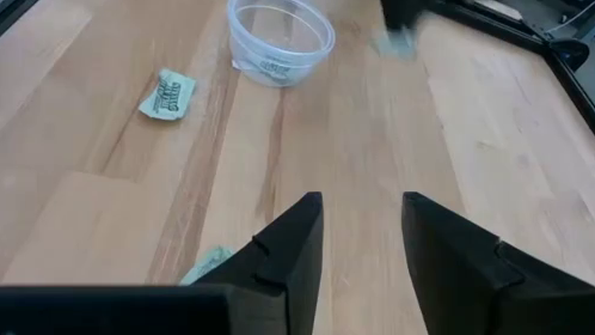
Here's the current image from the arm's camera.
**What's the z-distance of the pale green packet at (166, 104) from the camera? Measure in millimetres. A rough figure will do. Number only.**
314

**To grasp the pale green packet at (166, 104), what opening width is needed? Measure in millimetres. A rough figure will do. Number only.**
29

